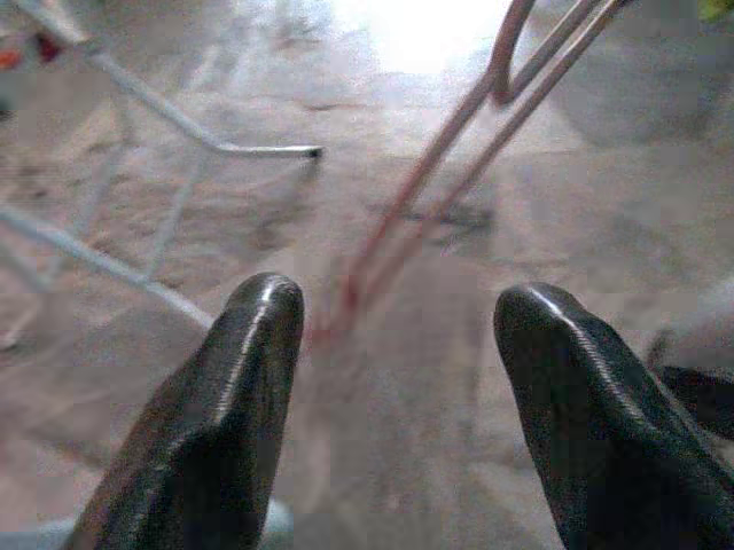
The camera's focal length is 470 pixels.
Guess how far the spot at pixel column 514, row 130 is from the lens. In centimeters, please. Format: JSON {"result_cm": 91.3}
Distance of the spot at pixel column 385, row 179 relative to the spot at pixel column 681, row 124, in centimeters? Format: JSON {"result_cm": 56.6}
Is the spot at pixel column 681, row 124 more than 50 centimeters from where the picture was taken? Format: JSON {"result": true}
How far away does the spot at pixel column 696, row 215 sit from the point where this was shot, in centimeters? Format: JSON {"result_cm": 80.6}
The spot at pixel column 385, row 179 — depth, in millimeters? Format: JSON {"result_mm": 939}
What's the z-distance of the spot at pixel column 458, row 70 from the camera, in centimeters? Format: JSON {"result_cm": 105.3}
